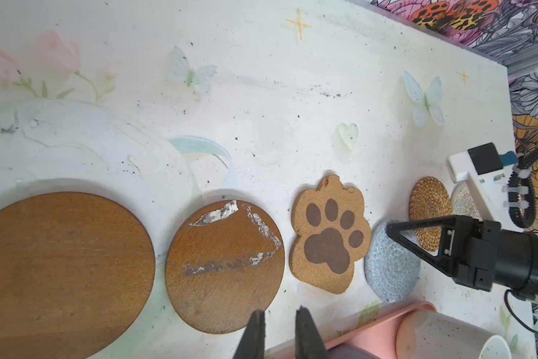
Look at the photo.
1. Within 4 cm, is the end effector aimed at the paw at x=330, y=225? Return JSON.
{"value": false}
